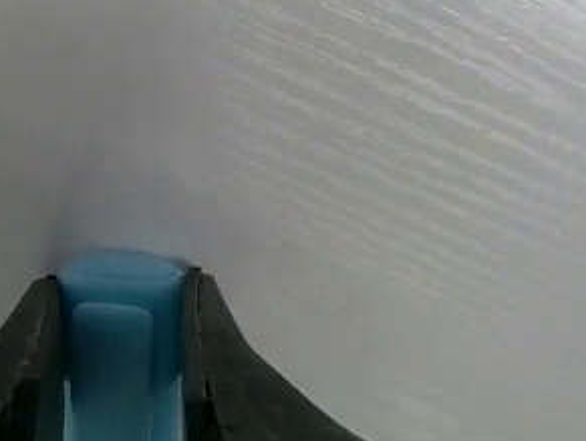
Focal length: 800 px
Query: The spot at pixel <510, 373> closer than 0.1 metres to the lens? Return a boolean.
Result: false
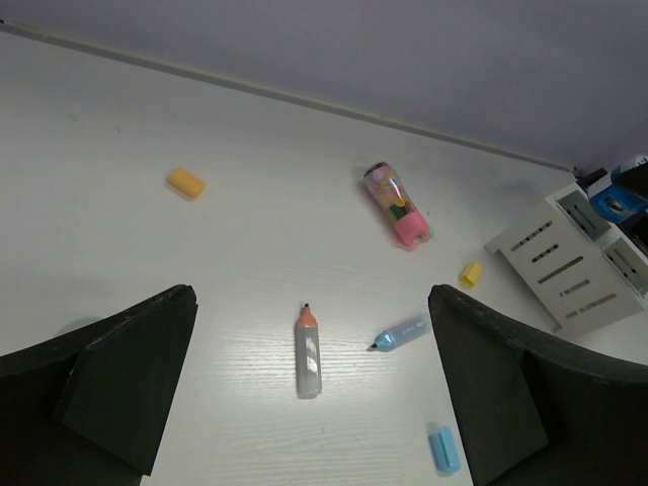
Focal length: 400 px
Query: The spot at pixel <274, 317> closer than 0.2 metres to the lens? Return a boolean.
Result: false
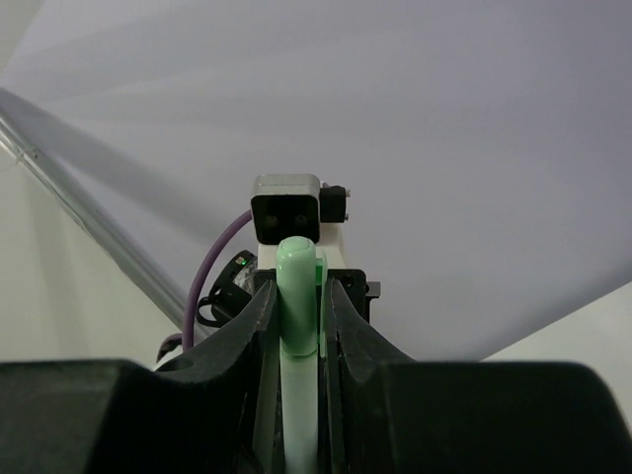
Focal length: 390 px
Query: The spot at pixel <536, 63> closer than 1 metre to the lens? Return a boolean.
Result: true
